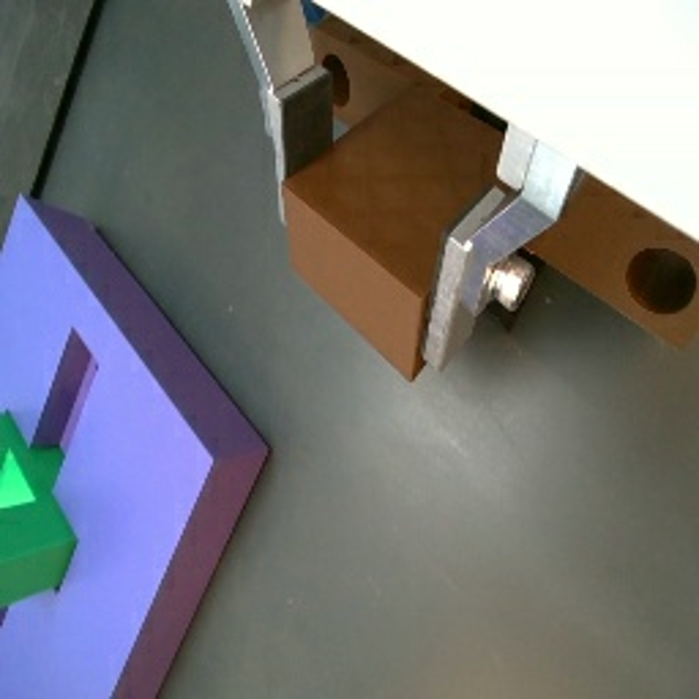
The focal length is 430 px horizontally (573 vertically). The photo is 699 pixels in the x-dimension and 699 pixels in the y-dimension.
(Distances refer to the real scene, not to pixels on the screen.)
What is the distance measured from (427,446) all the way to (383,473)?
0.089ft

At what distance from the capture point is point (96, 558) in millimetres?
253

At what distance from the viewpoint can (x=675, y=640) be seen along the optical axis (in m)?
0.176

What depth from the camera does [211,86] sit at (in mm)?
305

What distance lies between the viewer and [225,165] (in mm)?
296

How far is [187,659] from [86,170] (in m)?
0.306

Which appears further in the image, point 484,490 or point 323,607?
point 323,607

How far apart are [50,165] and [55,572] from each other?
0.277m

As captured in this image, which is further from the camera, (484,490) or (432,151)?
(484,490)

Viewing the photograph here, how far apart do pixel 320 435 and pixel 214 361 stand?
0.293ft

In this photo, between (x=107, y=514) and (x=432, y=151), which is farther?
(x=107, y=514)

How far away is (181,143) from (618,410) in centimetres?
30.5

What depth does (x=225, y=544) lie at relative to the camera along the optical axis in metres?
0.273

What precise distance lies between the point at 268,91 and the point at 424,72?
0.084 metres

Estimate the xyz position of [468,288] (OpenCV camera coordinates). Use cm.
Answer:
(3.5, -1.3, 11.9)

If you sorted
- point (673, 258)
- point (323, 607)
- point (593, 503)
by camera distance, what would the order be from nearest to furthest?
1. point (673, 258)
2. point (593, 503)
3. point (323, 607)

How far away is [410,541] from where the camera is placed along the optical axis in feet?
0.742

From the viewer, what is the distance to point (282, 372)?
0.266 metres

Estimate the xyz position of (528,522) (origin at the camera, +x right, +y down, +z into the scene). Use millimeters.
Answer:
(89, 61, 202)

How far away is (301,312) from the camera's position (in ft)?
0.862

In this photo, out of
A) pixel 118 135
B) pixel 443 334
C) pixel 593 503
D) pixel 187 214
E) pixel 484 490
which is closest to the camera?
pixel 443 334

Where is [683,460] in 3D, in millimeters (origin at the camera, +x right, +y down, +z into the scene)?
(144, 34, 178)

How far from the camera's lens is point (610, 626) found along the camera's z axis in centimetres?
18.6
